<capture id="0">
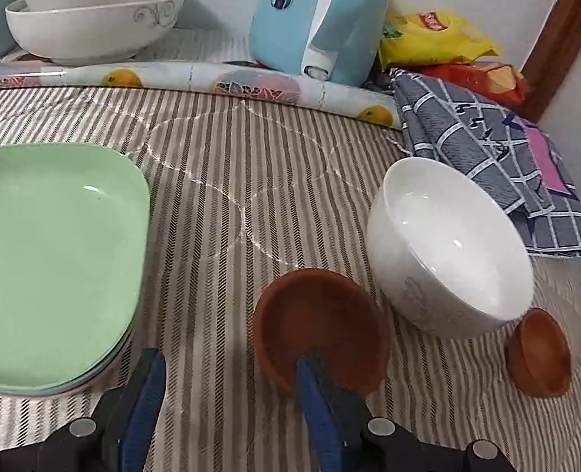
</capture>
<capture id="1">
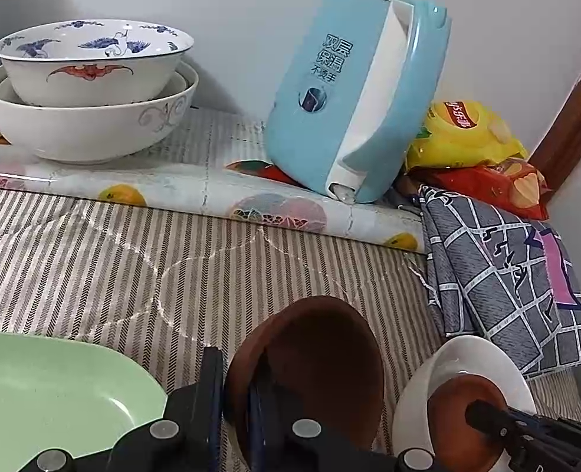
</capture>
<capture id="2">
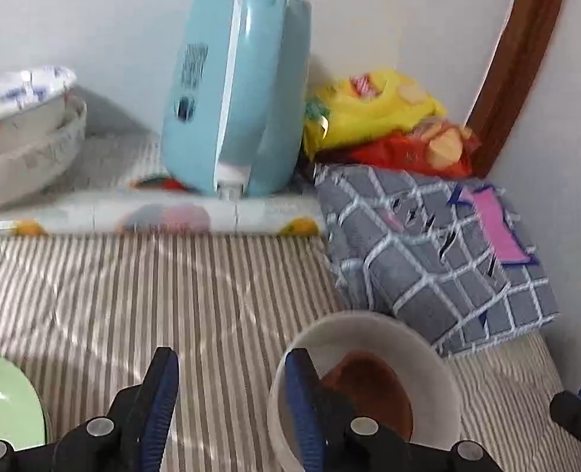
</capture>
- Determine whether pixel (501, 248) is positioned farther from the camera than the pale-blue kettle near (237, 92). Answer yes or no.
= Yes.
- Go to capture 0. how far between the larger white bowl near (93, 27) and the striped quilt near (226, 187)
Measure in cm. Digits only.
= 19.0
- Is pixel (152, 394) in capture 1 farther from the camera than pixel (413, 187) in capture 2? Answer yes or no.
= No.
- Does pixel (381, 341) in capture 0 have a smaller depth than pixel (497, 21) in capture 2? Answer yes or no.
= Yes.
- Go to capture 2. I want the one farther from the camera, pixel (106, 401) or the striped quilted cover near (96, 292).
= striped quilted cover near (96, 292)
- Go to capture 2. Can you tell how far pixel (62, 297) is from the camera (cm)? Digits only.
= 23.3
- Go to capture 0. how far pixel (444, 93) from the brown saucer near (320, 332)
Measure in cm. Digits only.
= 28.6
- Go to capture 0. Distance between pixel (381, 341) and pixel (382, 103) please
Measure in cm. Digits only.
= 25.3
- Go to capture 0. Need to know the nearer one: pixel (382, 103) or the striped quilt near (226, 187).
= striped quilt near (226, 187)
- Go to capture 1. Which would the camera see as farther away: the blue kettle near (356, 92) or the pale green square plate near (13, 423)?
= blue kettle
